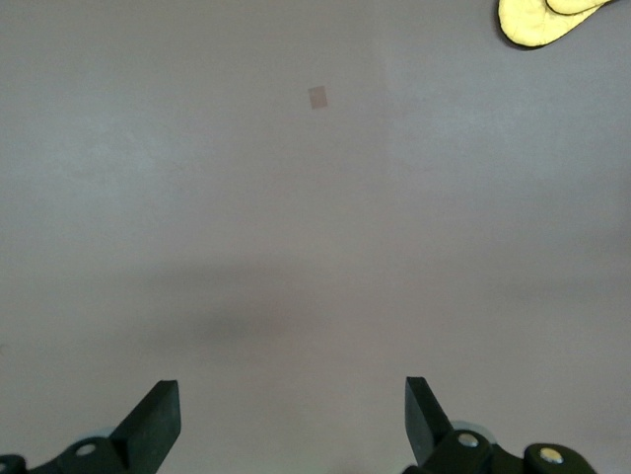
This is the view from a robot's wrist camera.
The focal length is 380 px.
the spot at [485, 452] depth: 99 millimeters
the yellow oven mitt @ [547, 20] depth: 512 millimeters
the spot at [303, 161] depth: 573 millimeters
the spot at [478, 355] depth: 599 millimeters
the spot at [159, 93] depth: 574 millimeters
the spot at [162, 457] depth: 134 millimeters
